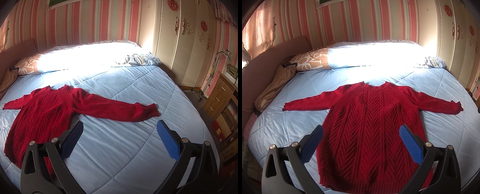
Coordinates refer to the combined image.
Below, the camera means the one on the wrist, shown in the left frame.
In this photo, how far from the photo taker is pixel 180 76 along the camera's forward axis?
133.1cm

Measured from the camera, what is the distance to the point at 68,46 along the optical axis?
0.969 m

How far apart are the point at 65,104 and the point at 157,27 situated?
1254mm

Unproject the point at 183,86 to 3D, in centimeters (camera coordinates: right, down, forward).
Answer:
(126.2, -18.8, 146.4)

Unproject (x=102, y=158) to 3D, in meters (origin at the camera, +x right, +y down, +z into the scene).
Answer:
(-0.049, 0.185, 0.223)

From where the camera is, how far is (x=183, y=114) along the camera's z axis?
0.356 m

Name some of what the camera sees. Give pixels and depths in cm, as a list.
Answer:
- sweater (44,113): 31.8 cm
- cream wardrobe (186,44): 95.6 cm

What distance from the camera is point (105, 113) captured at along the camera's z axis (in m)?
0.367

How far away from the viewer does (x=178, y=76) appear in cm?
133.0

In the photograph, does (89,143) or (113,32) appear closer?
(89,143)

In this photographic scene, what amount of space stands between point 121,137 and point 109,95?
0.234 metres

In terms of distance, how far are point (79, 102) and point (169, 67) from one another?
134.2 cm

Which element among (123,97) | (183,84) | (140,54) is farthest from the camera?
(183,84)

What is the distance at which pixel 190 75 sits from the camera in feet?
4.309

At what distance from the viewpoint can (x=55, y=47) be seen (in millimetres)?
946

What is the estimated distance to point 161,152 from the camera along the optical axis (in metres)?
0.235

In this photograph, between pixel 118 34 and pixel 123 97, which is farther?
pixel 118 34

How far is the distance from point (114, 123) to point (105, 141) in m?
0.081
